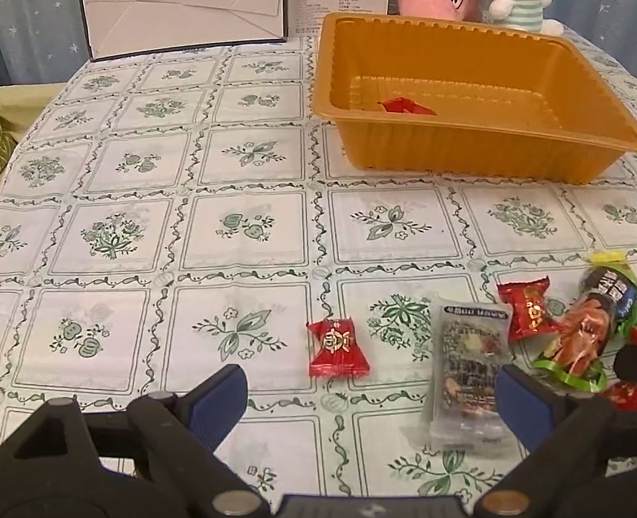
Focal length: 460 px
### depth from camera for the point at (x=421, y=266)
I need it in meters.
0.284 meters.

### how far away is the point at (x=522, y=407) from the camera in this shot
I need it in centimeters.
10.6 centimeters.

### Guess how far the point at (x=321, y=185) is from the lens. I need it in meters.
0.340 meters.

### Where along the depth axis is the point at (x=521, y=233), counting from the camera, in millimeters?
303 millimeters.

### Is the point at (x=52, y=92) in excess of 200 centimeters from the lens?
No.

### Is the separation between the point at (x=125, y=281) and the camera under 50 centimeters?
Yes.

